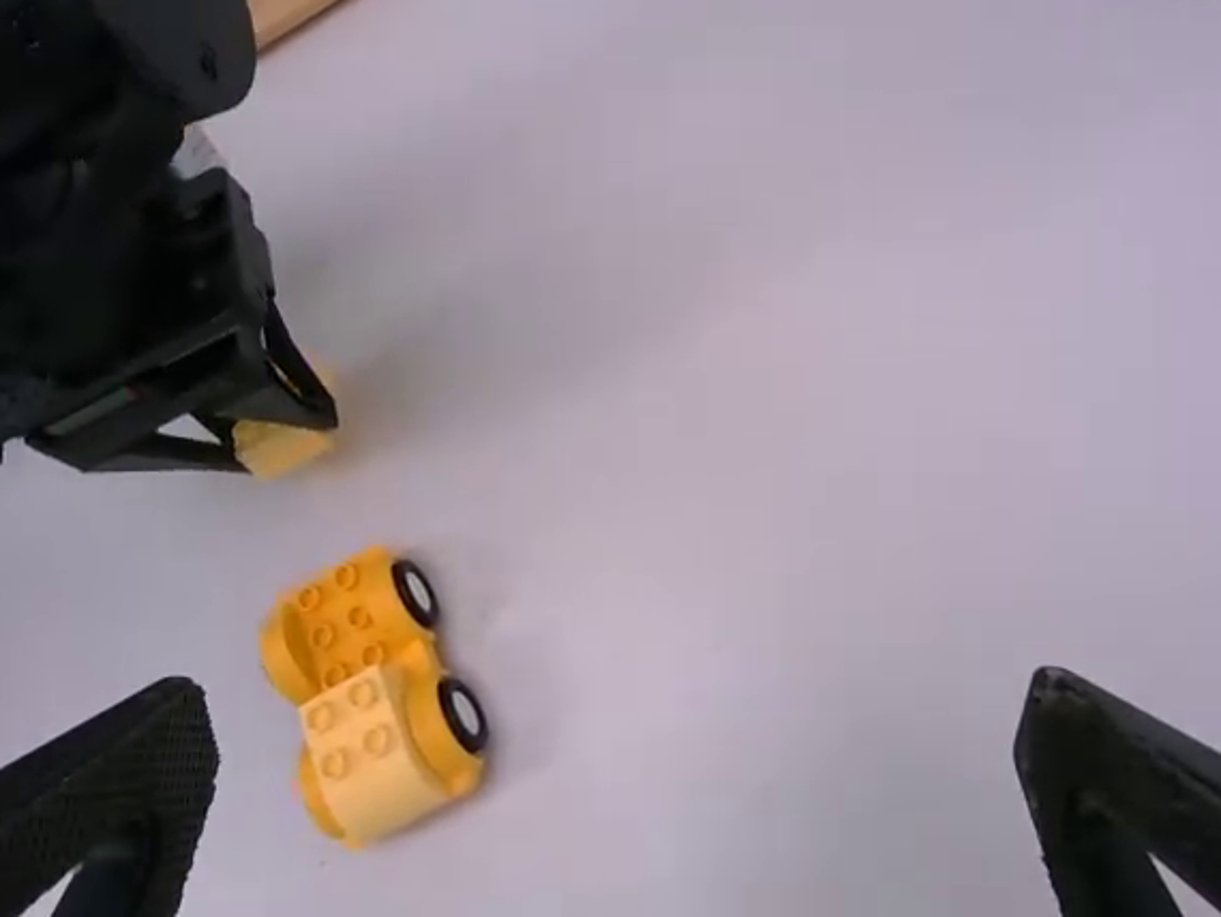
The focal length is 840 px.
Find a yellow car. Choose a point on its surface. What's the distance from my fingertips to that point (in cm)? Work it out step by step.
Where the fingertips would meet: pixel (612, 720), depth ~ 9.5 cm
Yellow car: pixel (397, 733), depth ~ 26.9 cm
Forward = object depth - fingertip depth = 26.9 - 9.5 = 17.4 cm
Right of the fingertips ~ -6.8 cm
Down from the fingertips ~ 6.8 cm
Straight-line distance = sqrt(forward**2 + right**2 + down**2) = sqrt(17.4**2 + (-6.8)**2 + 6.8**2) = 19.9 cm
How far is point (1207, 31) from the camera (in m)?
0.33
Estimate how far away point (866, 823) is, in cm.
26.3
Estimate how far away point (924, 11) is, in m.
0.37
